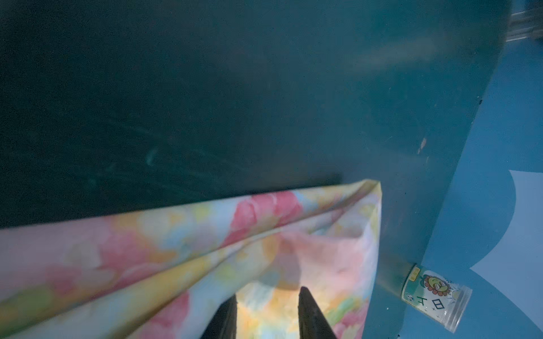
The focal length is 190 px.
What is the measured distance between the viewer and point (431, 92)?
0.197 m

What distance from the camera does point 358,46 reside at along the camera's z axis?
109mm

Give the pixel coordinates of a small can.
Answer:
[436, 297]

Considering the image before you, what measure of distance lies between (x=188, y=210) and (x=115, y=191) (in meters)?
0.023

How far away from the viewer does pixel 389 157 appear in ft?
0.570

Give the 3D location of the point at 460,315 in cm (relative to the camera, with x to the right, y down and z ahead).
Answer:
(33.6, 22.7, 33.1)

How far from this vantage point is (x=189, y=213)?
7.2 centimetres

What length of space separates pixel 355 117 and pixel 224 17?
0.314 feet

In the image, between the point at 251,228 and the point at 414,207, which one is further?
the point at 414,207

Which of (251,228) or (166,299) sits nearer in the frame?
(166,299)

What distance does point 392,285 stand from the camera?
32.4 centimetres

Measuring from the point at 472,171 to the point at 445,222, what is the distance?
0.115m

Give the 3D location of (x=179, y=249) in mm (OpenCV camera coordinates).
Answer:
(-33, 25, 70)

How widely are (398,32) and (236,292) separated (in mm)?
182

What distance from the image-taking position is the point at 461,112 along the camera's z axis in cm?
30.7

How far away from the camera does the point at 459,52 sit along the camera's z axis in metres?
0.218

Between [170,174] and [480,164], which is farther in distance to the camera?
[480,164]

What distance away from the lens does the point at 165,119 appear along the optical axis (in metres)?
0.063
